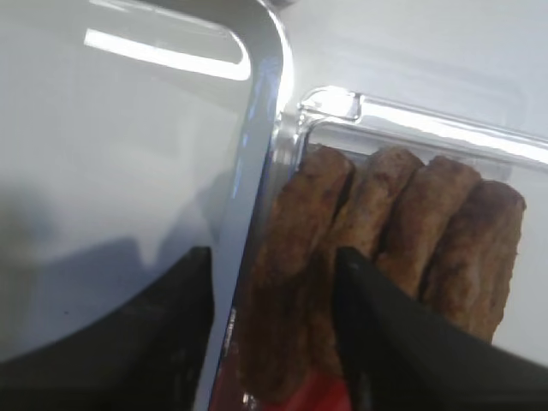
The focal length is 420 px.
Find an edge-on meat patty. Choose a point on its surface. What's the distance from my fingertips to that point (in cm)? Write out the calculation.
Where the fingertips would meet: at (274, 278), depth ≈ 12.2 cm
Edge-on meat patty: at (438, 188), depth ≈ 14.3 cm
Ahead = object depth - fingertip depth = 14.3 - 12.2 = 2.1 cm
Right of the fingertips ≈ 5.6 cm
Down from the fingertips ≈ -2.6 cm
Total distance = √(ahead² + right² + down²) = √(2.1² + 5.6² + (-2.6)²) = 6.5 cm
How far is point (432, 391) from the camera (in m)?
0.053
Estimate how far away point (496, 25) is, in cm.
20.4
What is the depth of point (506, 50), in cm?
20.7
